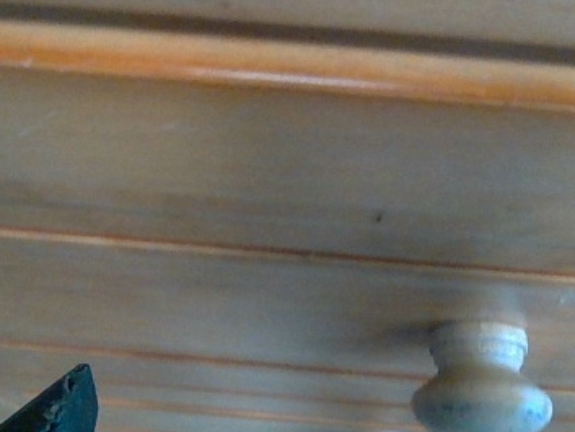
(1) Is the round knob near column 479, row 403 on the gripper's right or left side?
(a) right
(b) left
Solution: a
